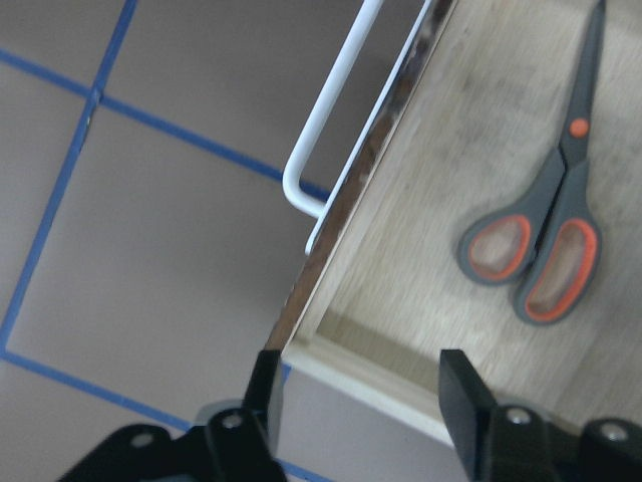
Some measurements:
The z-distance from the camera to the scissors is 26.6 cm.
The gripper is lined up with the white bar handle at (299, 200) once it moves 2.6 cm left and 7.0 cm up.
The depth of the white bar handle at (299, 200) is 25.8 cm.
